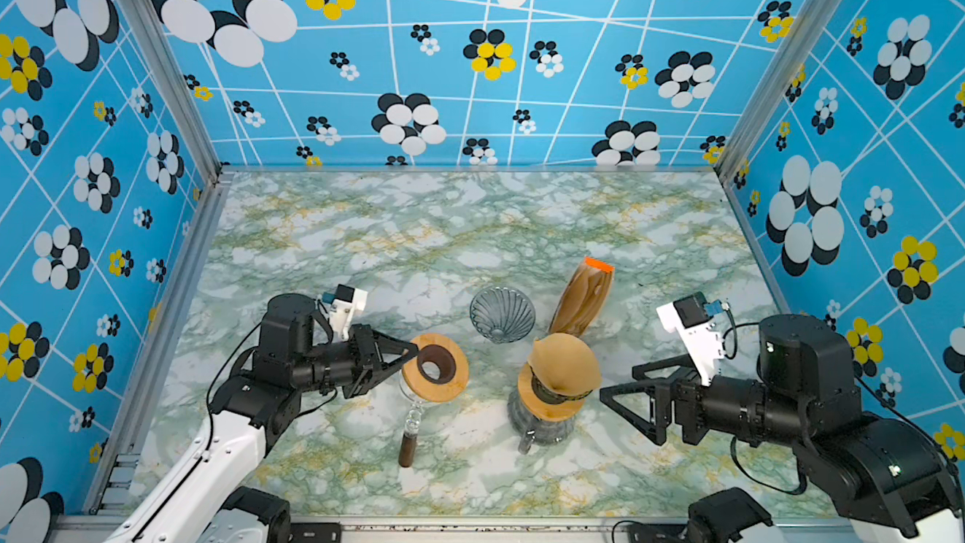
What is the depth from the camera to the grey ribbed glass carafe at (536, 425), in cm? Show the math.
Opposite edges: (507, 412), (565, 438)
Real size ~ 9.4 cm
Apparent size = sqrt((565 - 507)**2 + (438 - 412)**2) = 64 px
Focal length ~ 540 px
Depth = focal length * real size / apparent size = 540 * 9.4 / 64 = 79.3 cm
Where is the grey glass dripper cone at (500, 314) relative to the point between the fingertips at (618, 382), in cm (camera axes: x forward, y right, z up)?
31.0, -10.4, 2.6
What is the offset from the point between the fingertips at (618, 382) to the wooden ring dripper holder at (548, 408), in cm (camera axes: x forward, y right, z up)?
13.8, -5.4, -8.0
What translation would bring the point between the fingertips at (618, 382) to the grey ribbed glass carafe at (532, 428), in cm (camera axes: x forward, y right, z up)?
14.9, -7.5, -11.3
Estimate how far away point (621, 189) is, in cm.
119.6
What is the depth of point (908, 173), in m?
0.79
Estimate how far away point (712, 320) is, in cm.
57.2
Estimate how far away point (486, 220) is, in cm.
114.2
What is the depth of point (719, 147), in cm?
122.0
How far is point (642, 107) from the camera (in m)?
1.13
